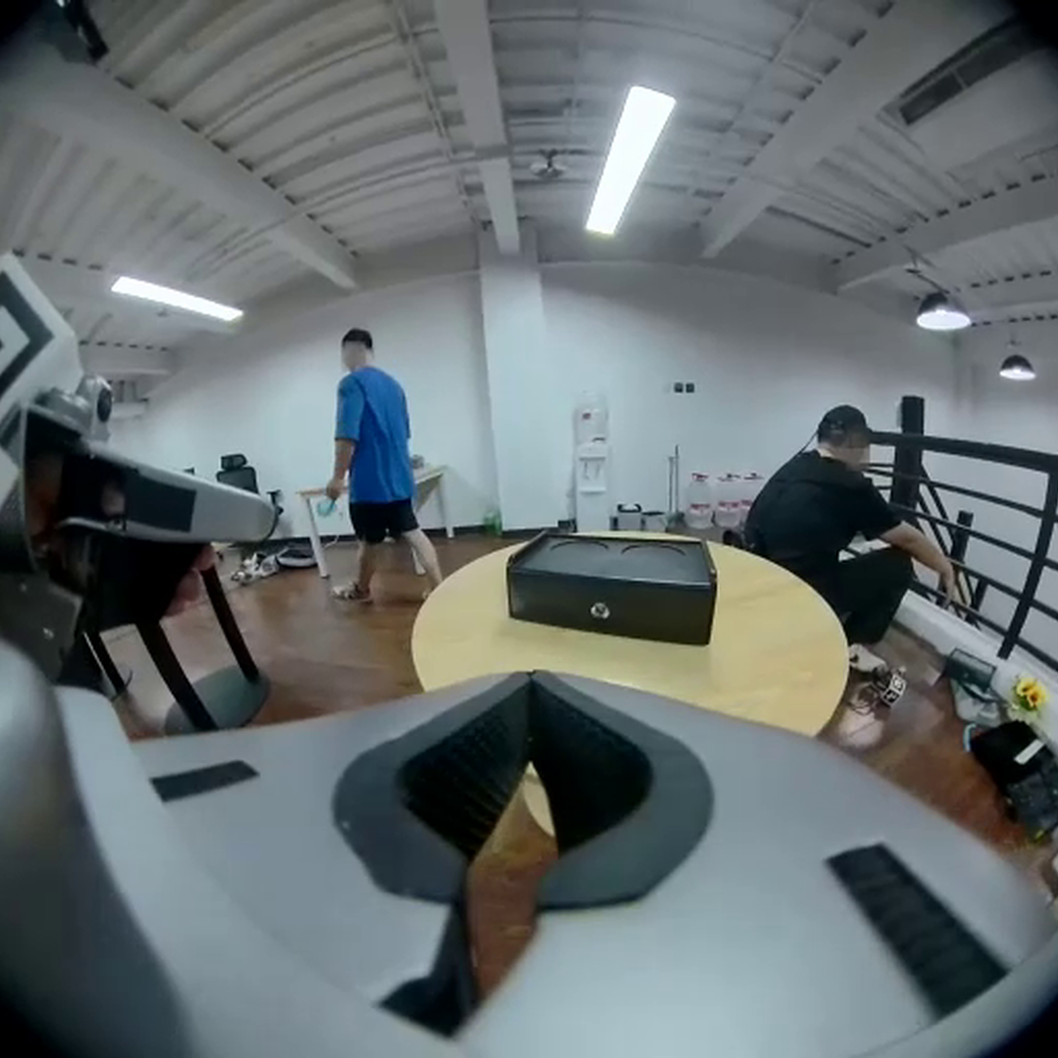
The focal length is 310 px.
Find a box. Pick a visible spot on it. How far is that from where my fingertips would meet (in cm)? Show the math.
Where the fingertips would meet: at (507, 670), depth ≈ 10.7 cm
Box: at (614, 585), depth ≈ 32.6 cm
Ahead = object depth - fingertip depth = 32.6 - 10.7 = 21.9 cm
Right of the fingertips ≈ 10.1 cm
Down from the fingertips ≈ 1.4 cm
Total distance = √(ahead² + right² + down²) = √(21.9² + 10.1² + 1.4²) = 24.2 cm
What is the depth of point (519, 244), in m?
2.118
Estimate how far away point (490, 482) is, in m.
3.020
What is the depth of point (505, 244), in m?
2.113
